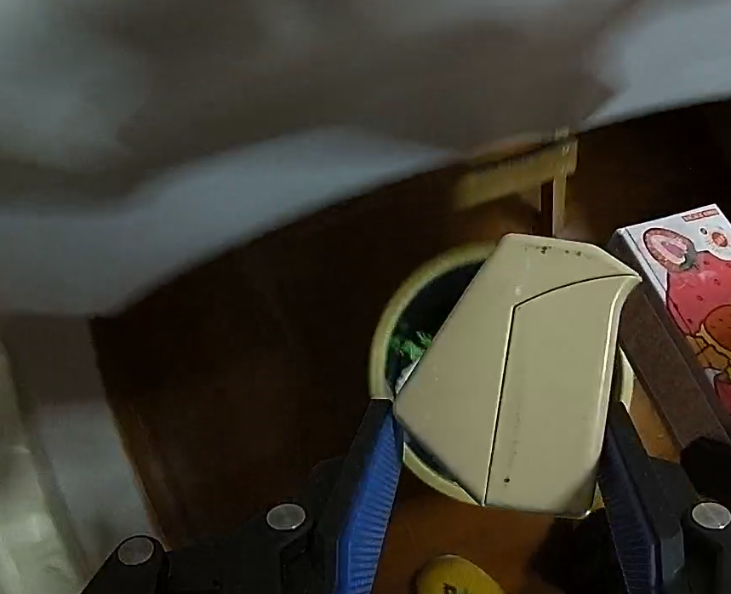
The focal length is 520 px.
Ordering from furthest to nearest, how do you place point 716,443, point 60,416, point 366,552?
point 60,416, point 716,443, point 366,552

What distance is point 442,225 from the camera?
2.457ft

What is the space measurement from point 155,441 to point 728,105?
914 mm

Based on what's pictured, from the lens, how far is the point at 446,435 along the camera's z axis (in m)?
0.107

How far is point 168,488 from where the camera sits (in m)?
0.682

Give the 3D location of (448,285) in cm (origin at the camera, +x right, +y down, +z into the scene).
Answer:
(8.6, -1.2, 53.8)

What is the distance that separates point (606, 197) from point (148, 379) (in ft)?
2.464

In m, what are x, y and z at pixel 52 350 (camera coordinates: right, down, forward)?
(-0.393, 0.064, 0.562)

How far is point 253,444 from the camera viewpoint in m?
0.698

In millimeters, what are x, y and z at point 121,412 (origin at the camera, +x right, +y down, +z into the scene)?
(-354, 159, 676)

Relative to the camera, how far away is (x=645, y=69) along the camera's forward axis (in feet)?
0.543

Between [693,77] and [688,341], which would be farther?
[693,77]

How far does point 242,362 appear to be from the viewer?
2.370 feet

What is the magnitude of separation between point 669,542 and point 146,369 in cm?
76.5

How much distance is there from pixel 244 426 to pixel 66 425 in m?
0.255

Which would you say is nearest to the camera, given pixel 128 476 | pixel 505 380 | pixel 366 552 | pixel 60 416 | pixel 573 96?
pixel 366 552

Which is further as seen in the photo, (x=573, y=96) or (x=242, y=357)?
(x=242, y=357)

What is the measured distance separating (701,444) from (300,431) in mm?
611

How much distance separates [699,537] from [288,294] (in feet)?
2.288

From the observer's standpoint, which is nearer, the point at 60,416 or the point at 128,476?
the point at 60,416

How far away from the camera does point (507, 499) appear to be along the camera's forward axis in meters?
0.099

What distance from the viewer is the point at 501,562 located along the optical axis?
639 millimetres

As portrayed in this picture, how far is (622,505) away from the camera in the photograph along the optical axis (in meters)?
0.082
